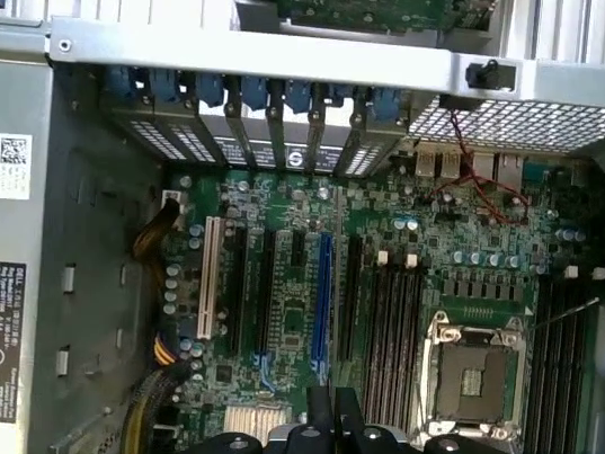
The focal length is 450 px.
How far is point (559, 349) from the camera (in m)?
0.326
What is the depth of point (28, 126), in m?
0.174
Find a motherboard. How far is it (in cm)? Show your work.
Position in the image: (391, 286)
Opposite edges: (163, 293), (578, 302)
Size in the image = √((578 - 163)² + (302 - 293)²) = 415 px
Real size ≈ 30.2 cm
Distance from the camera = focal length × real size / size in the image = 450 × 30.2 / 415 = 32.7 cm
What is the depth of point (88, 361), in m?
0.228
